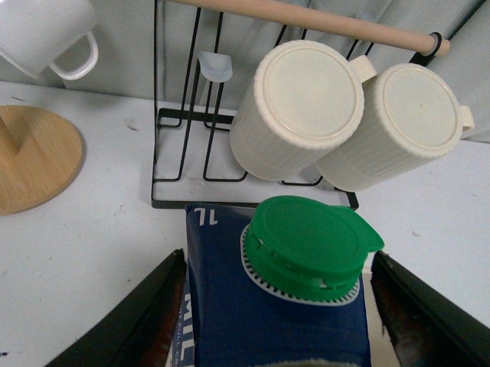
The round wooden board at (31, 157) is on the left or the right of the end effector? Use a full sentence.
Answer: Measured against the claw, the round wooden board at (31, 157) lies left.
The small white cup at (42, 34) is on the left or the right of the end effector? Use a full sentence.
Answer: Measured against the claw, the small white cup at (42, 34) lies left.
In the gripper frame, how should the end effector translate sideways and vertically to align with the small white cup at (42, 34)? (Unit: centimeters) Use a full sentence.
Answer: Aligning the claw with the small white cup at (42, 34) in gripper coordinates takes 14.2 centimeters to the left and 5.7 centimeters up.
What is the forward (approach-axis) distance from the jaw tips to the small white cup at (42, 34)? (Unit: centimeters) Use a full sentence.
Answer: In the gripper's forward direction, the gap from the tips to the small white cup at (42, 34) measures 14.6 centimeters.
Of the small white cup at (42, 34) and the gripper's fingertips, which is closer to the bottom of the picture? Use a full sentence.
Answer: The gripper's fingertips are closer to the bottom edge than the small white cup at (42, 34).
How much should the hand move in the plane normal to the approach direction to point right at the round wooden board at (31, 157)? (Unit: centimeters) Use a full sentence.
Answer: The in-plane displacement from the gripper axis to the round wooden board at (31, 157) amounts to 20.3 centimeters to the left and 4.4 centimeters down.
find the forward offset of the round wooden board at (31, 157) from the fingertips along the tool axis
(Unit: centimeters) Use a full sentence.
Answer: In the pointing direction, the distance still to close between the jaws and the round wooden board at (31, 157) is 17.5 centimeters.
